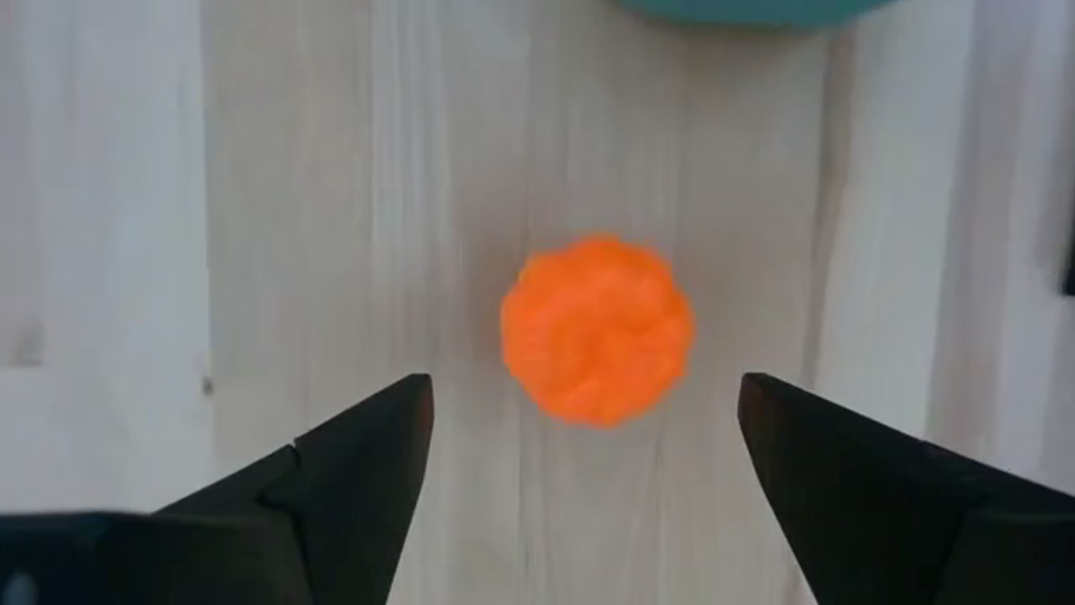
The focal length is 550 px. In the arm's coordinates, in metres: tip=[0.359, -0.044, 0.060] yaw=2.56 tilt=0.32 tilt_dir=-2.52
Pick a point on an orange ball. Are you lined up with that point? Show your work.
Orange ball: pixel (595, 310)
Going straight down, the gripper lands at: (570, 378)
Error right in the image: about 0.006 m
Error up in the image: about 0.017 m
Image right, in the arm's axes = (cos(yaw), sin(yaw)) = (cos(2.56), sin(2.56)) = (-0.836, 0.549)
Image up, in the arm's axes = (-sin(yaw), cos(yaw)) = (-0.549, -0.836)
Move = error right * image right + error up * image up = 0.006 * (-0.836, 0.549) + 0.017 * (-0.549, -0.836) = (-0.014, -0.011) m
Target = tip + move = (0.359, -0.044) + (-0.014, -0.011) = (0.345, -0.055) m
Distance to move = sqrt((-0.014)^2 + (-0.011)^2) = 0.018 m
Lined up (within 0.02 m)? 0.018 < 0.02, so yes
